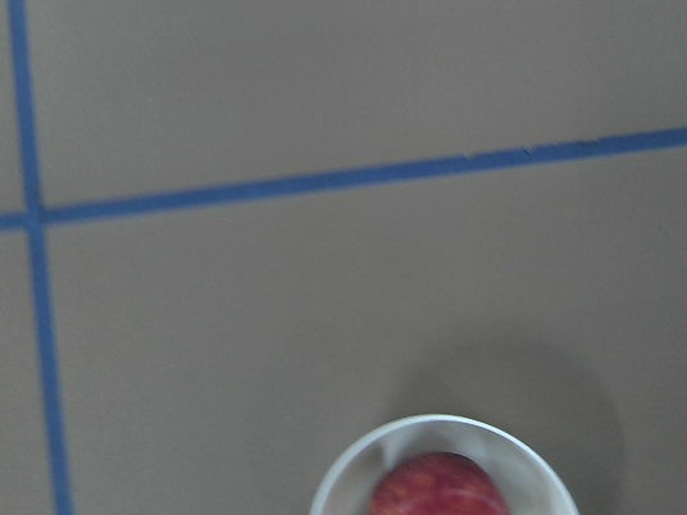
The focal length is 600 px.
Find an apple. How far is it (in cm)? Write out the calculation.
Location: (431, 483)
Opposite edges: (378, 483), (492, 483)
Apparent span = 492 − 378 = 114 px
True span ≈ 5.4 cm
Depth = focal length × true span ÷ apparent span = 600 × 5.4 ÷ 114 = 28.4 cm
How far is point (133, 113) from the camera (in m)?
0.326
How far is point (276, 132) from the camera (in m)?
0.323
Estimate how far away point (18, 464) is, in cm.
31.4
